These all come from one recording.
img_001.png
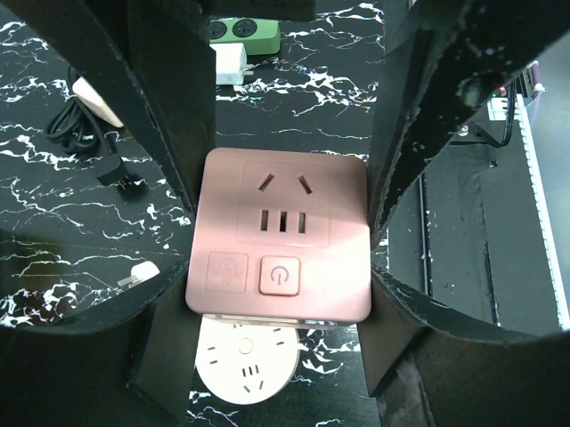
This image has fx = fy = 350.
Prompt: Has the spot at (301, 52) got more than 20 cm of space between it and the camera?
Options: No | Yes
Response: Yes

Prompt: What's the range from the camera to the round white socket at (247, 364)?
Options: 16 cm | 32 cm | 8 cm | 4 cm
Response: 32 cm

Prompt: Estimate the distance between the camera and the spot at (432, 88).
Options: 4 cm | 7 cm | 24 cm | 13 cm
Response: 7 cm

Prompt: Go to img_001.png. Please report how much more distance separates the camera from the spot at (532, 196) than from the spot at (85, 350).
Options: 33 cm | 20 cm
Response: 33 cm

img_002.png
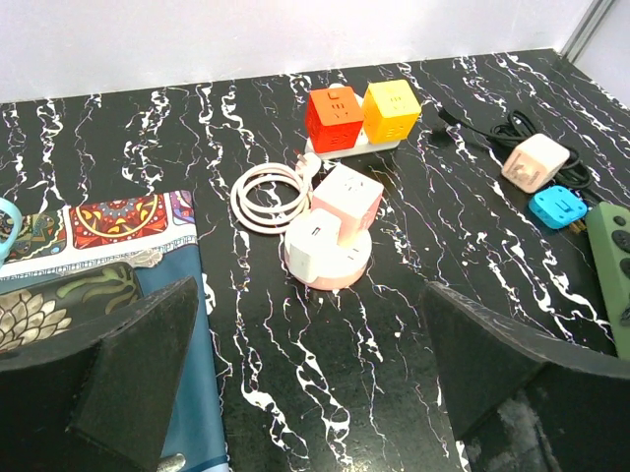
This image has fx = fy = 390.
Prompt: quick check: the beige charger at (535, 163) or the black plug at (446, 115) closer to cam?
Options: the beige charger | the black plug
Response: the beige charger

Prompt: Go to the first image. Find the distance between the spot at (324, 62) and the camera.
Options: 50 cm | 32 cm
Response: 50 cm

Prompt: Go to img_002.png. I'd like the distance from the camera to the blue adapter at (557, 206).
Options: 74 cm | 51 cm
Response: 51 cm

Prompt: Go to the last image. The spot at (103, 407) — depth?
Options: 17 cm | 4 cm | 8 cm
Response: 8 cm

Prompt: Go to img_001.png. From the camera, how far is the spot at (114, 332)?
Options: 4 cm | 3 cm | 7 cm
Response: 7 cm

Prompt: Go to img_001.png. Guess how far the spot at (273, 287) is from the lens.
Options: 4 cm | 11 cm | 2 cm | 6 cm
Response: 11 cm

